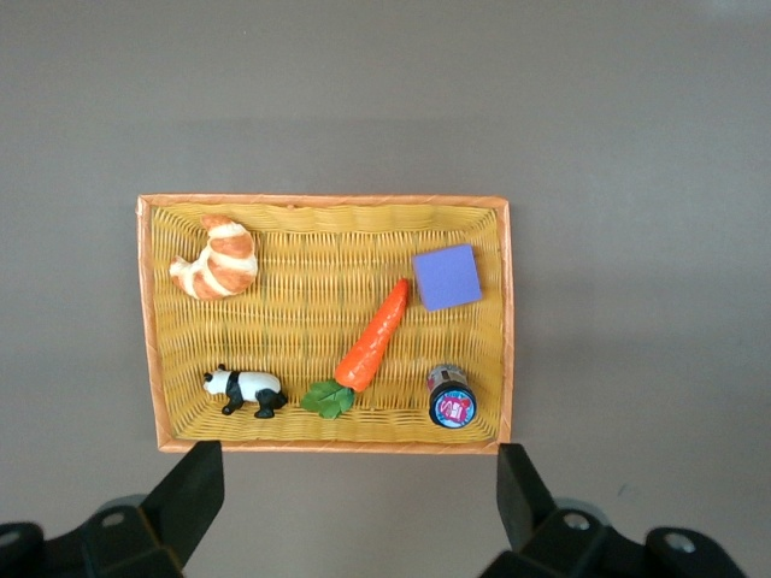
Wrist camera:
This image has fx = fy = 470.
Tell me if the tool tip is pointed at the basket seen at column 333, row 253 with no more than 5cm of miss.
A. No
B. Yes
A. No
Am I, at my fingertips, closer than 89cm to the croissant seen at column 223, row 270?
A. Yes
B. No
A. Yes
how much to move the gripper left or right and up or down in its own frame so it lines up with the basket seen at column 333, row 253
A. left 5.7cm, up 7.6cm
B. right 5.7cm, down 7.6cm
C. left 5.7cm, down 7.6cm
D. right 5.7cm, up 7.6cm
A. left 5.7cm, up 7.6cm
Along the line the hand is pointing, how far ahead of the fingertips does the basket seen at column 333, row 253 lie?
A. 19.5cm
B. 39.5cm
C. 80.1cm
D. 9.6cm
B. 39.5cm
